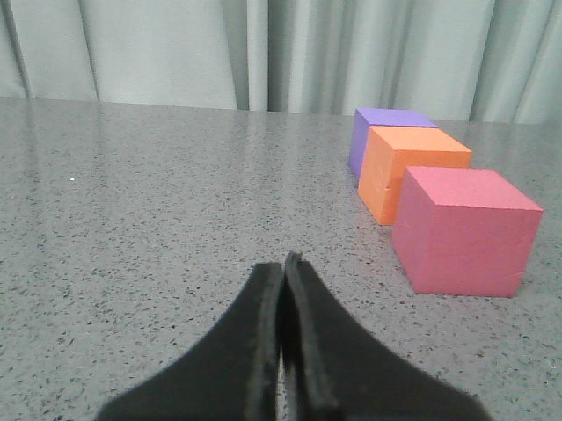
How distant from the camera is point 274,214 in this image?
337mm

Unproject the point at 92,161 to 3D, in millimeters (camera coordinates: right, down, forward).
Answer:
(-179, -47, 412)

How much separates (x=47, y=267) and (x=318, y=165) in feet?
0.87

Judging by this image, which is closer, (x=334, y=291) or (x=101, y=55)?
(x=334, y=291)

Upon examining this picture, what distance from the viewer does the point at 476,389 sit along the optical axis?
197mm

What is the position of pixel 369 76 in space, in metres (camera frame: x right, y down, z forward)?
(0.129, -0.195, 0.618)

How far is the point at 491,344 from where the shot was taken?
0.22 metres

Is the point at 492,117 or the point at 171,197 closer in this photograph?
the point at 171,197

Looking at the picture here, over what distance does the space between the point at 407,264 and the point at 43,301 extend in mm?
208

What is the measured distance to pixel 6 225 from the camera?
0.30 m

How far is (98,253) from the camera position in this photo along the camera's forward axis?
0.900 feet

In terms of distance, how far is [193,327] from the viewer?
22.1cm

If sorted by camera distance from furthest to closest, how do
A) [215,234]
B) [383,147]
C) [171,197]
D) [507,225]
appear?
[171,197] → [383,147] → [215,234] → [507,225]

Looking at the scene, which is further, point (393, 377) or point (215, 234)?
point (215, 234)

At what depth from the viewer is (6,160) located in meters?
0.40

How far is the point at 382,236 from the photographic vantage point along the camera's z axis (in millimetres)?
314

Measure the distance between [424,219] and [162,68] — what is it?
476 mm

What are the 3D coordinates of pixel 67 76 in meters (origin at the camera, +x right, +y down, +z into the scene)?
(-0.293, -0.185, 0.589)

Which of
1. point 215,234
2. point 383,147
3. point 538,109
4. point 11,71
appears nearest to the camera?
point 215,234

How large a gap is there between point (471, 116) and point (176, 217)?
530 millimetres

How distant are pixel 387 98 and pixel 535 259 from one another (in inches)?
16.70

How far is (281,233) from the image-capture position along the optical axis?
12.19 inches

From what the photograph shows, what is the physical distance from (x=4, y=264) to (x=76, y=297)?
0.196ft
